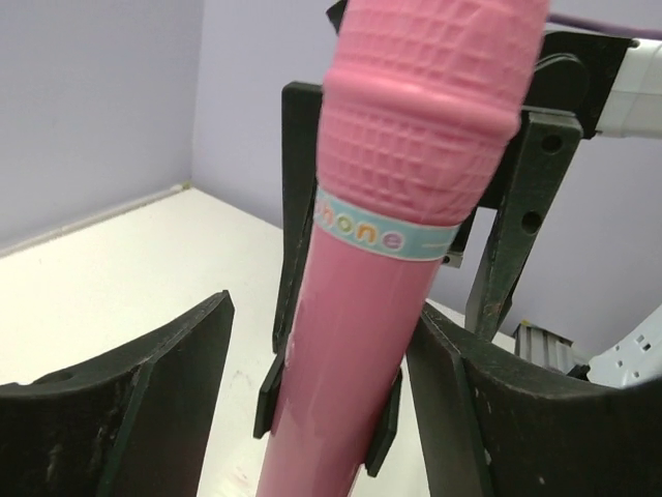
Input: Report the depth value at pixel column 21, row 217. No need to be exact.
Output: I'd say 59 centimeters.
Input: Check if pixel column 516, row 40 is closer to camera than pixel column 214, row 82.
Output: Yes.
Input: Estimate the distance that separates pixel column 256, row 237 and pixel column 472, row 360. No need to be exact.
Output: About 71 centimeters, straight-line.
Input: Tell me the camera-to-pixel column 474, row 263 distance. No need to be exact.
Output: About 73 centimeters from the camera.
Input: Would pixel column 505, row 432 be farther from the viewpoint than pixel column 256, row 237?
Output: No.
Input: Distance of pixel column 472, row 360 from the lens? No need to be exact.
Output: I'd estimate 8 centimeters.
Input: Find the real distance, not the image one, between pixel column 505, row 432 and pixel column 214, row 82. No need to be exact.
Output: Roughly 86 centimeters.
